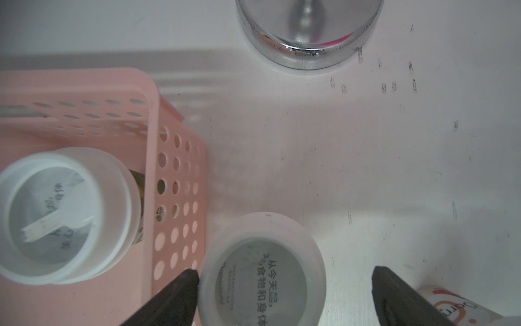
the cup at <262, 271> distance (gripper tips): 1.0 cm
